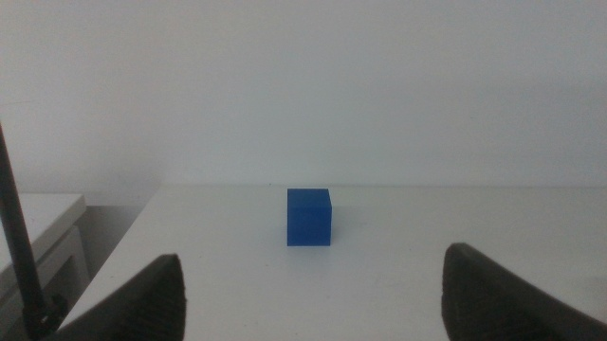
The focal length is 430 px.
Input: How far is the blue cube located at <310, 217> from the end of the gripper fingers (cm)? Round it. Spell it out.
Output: Thirty-six centimetres.
